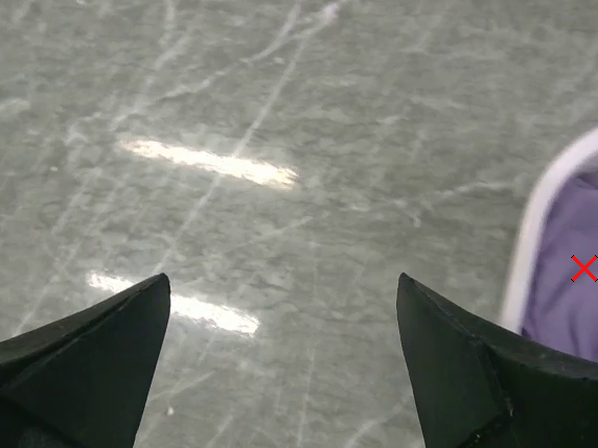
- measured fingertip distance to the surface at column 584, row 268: 24.1cm
